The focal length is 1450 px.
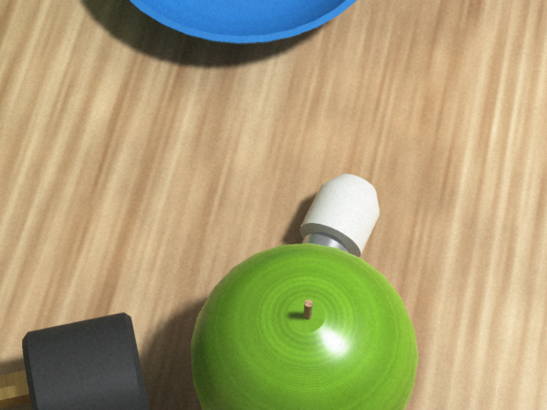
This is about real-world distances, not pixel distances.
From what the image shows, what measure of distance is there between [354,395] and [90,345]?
0.290 feet

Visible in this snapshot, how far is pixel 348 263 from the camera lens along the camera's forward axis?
0.47 m

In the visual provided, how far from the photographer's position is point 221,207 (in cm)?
54.4

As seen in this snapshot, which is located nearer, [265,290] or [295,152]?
[265,290]

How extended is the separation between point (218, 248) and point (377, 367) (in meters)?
0.11

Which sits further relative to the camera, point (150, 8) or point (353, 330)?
point (150, 8)

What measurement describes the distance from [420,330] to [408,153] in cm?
7.3

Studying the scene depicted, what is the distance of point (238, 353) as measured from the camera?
0.45 meters

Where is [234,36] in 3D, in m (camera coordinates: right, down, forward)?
(-0.015, -0.064, 0.548)

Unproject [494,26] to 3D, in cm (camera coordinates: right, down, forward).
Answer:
(8.9, -7.1, 58.2)

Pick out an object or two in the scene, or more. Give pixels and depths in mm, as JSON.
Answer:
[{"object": "plug", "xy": [342, 214], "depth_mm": 516}]

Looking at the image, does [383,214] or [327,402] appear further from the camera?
[383,214]

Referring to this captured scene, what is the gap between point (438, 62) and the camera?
1.884ft

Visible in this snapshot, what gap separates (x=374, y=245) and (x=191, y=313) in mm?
72

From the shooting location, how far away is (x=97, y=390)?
1.525 feet

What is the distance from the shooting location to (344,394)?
0.45 m

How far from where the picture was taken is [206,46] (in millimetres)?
576

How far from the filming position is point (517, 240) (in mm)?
539
